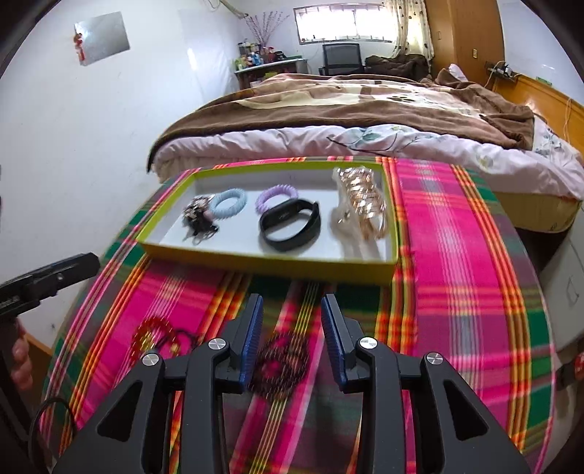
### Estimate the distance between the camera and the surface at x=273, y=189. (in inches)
11 in.

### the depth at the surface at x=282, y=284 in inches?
8 in.

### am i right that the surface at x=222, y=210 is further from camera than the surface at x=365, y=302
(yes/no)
Yes.

